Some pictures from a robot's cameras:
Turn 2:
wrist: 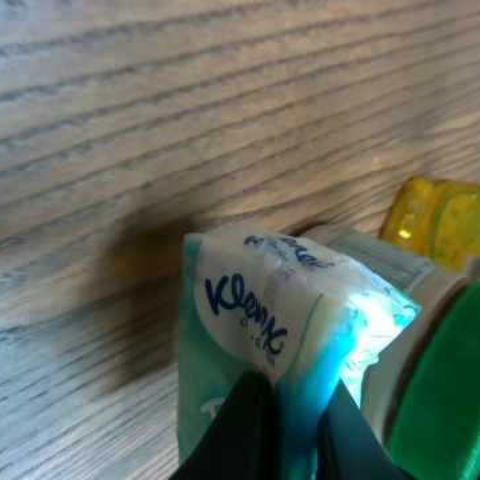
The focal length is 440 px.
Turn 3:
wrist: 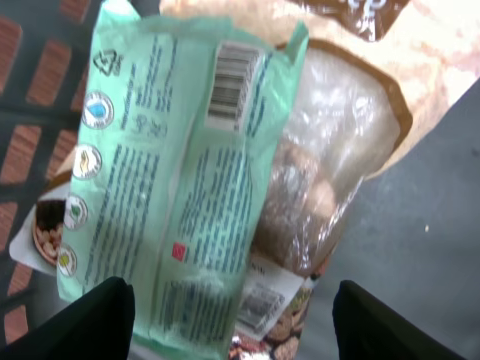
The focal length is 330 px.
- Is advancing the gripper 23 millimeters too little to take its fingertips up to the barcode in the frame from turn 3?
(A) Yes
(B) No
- A
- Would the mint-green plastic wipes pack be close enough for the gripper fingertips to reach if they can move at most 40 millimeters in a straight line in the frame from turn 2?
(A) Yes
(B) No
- A
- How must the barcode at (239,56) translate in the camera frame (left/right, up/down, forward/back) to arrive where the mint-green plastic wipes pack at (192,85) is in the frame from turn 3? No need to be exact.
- Left by 15 millimeters, then down by 8 millimeters, then forward by 4 millimeters
